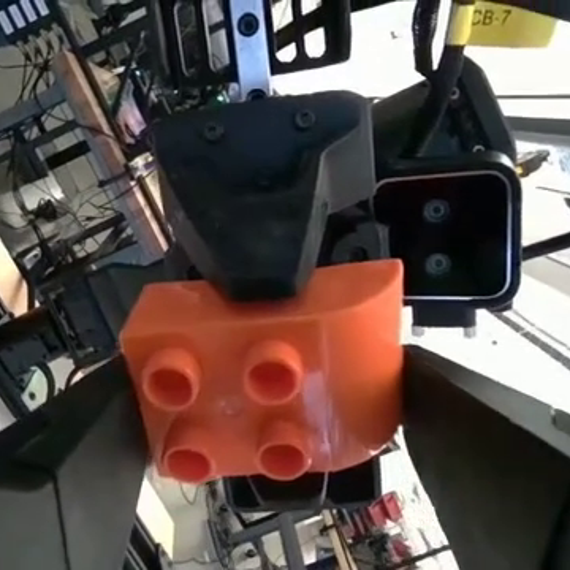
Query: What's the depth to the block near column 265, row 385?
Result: 8.8 cm, roughly.
